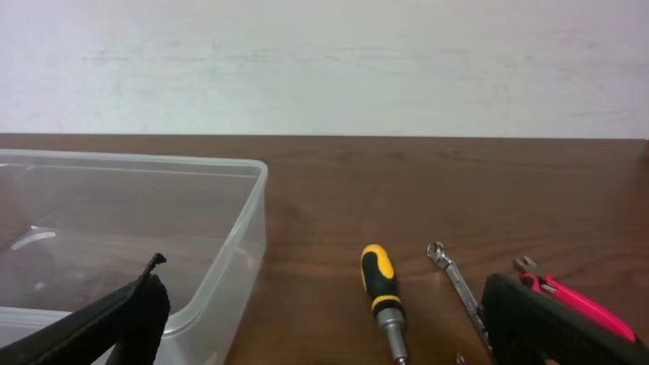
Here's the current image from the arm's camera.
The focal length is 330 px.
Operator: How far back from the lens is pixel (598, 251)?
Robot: 13.7 inches
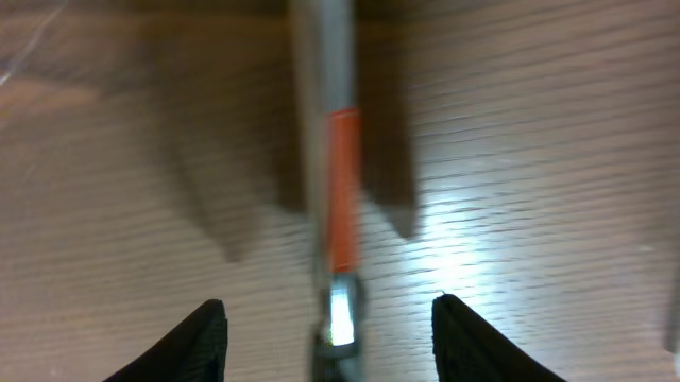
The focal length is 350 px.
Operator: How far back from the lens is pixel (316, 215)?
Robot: 4.3 inches
